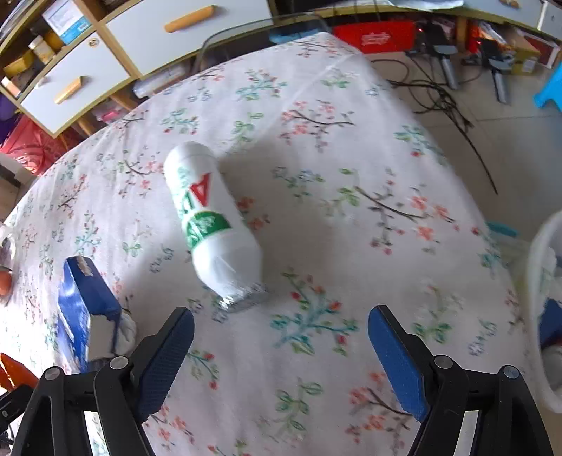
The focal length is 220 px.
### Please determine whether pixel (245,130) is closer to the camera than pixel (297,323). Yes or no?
No.

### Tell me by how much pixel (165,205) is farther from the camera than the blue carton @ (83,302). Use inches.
2.8

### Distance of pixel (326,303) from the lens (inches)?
4.6

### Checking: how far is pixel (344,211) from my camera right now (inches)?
5.1

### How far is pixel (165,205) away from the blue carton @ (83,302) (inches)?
3.7

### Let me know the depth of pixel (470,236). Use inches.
4.1

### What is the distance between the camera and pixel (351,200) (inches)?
5.2

